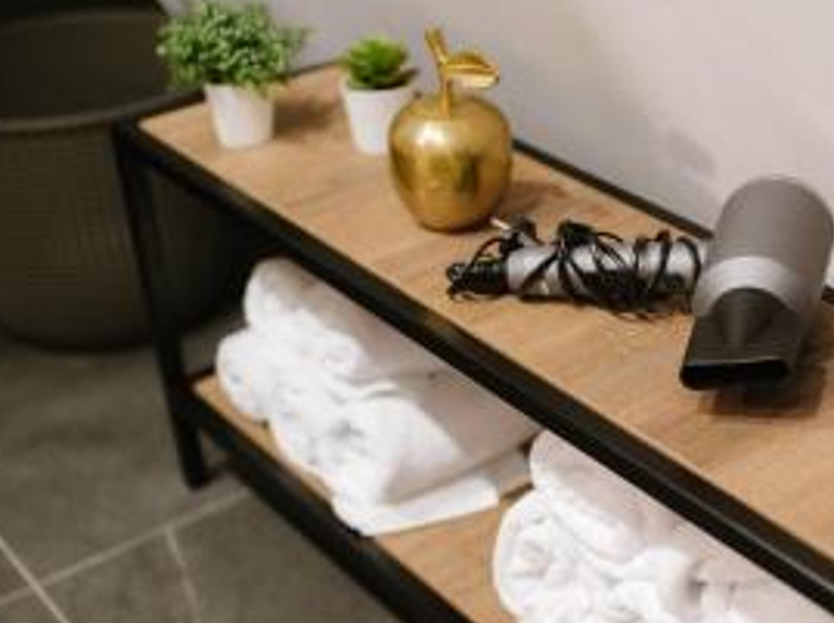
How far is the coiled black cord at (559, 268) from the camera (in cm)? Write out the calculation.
Endpoints: (454, 263), (695, 287)
Actual span ≈ 21.9 cm
Span in the image = sqrt((695 - 454)^2 + (287 - 263)^2) = 242 px
Focal length ≈ 1460 px
Depth = focal length * actual span / span in the image = 1460 * 21.9 / 242 = 132.1 cm
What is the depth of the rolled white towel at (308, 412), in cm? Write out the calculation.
Endpoints: (309, 366), (310, 474)
Actual span ≈ 12.5 cm
Span in the image = sqrt((310 - 309)^2 + (474 - 366)^2) = 108 px
Depth = focal length * actual span / span in the image = 1460 * 12.5 / 108 = 169.0 cm
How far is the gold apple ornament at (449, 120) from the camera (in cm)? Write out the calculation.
Endpoints: (438, 27), (437, 232)
Actual span ≈ 19.8 cm
Span in the image = sqrt((438 - 437)^2 + (232 - 27)^2) = 205 px
Depth = focal length * actual span / span in the image = 1460 * 19.8 / 205 = 141.0 cm
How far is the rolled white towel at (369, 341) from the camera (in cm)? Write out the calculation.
Endpoints: (304, 288), (434, 375)
Actual span ≈ 16.9 cm
Span in the image = sqrt((434 - 304)^2 + (375 - 288)^2) = 156 px
Depth = focal length * actual span / span in the image = 1460 * 16.9 / 156 = 158.2 cm
